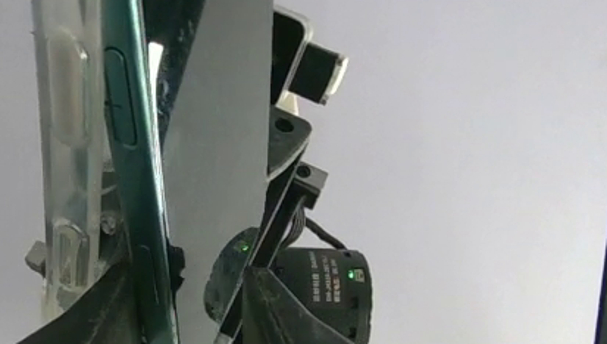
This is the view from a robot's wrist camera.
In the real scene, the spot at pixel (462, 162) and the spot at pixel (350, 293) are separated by sixty-three centimetres, point to point.
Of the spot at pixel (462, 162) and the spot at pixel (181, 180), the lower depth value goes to the spot at pixel (181, 180).
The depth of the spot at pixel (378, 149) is eighty-eight centimetres.
